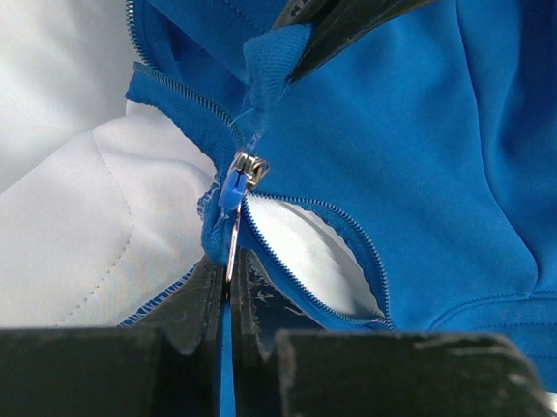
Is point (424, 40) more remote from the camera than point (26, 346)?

Yes

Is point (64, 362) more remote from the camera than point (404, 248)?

No

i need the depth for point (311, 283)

28.3cm

